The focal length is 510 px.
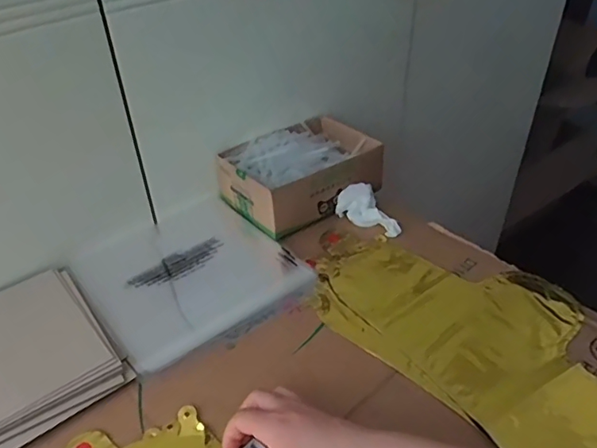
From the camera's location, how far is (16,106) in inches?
25.81

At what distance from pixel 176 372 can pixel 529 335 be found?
34.8 cm

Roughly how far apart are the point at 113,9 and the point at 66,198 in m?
0.34

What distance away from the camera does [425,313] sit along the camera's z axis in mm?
522

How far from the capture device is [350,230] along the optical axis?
2.079ft

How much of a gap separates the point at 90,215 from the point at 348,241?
1.192 feet

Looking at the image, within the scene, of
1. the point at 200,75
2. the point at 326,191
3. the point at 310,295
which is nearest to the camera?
the point at 310,295

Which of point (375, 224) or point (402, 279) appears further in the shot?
point (375, 224)

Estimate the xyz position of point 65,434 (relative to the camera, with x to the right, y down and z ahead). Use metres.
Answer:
(-0.197, 0.179, 0.431)

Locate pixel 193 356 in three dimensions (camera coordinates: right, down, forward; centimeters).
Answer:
(-10.2, 12.9, 49.7)

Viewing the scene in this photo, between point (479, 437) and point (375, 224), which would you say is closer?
point (479, 437)

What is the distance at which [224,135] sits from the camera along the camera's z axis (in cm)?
99.1

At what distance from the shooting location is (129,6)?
2.755 ft

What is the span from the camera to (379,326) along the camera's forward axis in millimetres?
518

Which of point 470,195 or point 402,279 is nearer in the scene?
point 402,279

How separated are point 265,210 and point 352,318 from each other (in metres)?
0.17

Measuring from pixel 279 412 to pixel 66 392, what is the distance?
0.20m

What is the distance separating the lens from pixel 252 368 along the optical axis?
0.48 metres

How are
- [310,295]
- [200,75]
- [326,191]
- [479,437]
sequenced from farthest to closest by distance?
1. [200,75]
2. [326,191]
3. [310,295]
4. [479,437]

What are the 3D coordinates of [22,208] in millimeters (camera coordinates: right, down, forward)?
(-380, -21, 698)

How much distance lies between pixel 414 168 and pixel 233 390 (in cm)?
101.7

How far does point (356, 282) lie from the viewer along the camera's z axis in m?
0.56

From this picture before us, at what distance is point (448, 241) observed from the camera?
622 mm
